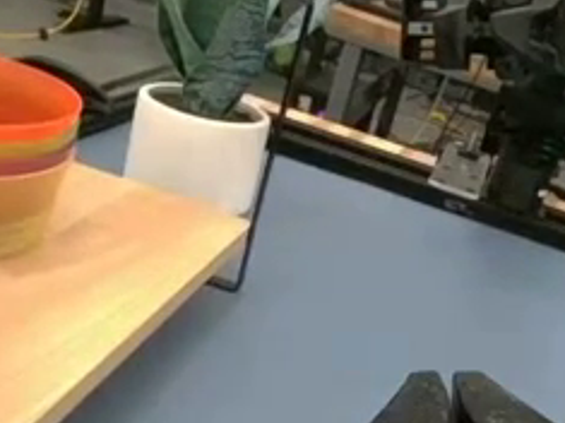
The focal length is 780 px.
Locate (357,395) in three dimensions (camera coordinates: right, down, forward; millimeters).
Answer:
(44, 107, 443)

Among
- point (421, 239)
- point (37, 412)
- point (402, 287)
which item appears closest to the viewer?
point (37, 412)

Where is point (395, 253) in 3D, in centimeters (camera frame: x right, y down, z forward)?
(9.6, 3.6, 64.5)

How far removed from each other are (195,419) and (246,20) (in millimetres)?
290

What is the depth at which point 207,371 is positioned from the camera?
0.429 meters

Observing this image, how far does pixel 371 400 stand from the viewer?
1.437ft

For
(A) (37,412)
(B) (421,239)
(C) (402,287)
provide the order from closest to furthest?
(A) (37,412), (C) (402,287), (B) (421,239)

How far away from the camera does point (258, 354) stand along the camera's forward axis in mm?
459

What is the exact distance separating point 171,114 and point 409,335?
0.746 ft

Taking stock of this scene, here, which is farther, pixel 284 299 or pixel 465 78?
pixel 465 78

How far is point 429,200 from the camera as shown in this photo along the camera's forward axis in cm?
78.1

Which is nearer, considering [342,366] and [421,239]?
[342,366]

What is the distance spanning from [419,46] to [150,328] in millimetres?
346

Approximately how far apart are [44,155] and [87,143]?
328mm

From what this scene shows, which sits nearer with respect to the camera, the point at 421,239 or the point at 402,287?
the point at 402,287

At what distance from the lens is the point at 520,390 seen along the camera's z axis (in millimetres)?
481

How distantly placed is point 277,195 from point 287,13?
7.27 inches

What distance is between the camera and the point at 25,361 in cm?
32.1

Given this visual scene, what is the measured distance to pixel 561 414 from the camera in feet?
1.523

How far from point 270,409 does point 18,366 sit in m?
0.142

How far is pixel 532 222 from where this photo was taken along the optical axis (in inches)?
29.11

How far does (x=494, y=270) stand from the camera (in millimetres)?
656

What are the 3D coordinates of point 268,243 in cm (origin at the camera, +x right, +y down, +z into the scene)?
(-0.9, 2.6, 61.5)
